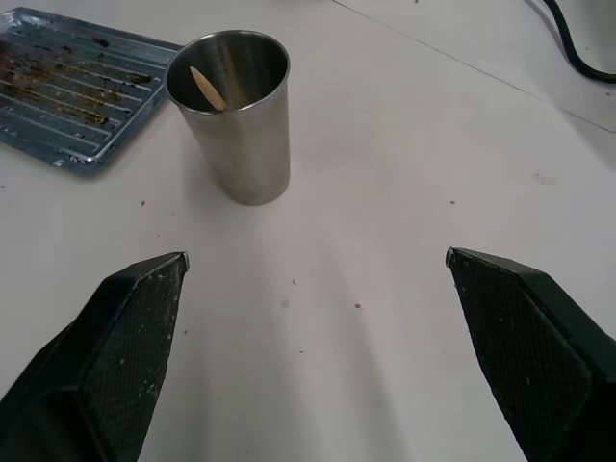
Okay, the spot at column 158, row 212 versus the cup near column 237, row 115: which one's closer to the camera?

the cup near column 237, row 115

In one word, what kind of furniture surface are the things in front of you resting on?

Table

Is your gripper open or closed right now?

My gripper is open, with its two fingers wide apart.

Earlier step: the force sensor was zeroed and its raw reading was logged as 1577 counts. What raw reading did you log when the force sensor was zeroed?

1577 counts

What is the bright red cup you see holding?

The cup isn't red but silver metal, and it holds a thin wooden piece with a pointed tip.

